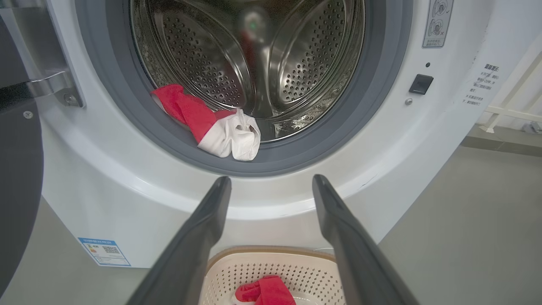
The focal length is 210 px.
From the surface at (49, 195) to the surface at (88, 85) it is 202 mm.
The scene depth at the surface at (466, 77) is 217 mm.
Along the camera's viewing axis, the surface at (321, 148) is 309 mm out.
The camera sees the surface at (110, 186) at a depth of 291 mm.
Of the surface at (172, 92) and the surface at (88, 85), the camera is farther from the surface at (172, 92).
From where the picture was taken, the surface at (496, 62) is about 197 mm away.
Relative to the camera, the surface at (49, 195) sits at a depth of 294 mm.
As the crow flies, the surface at (466, 77) to the surface at (172, 92) is 363 mm.
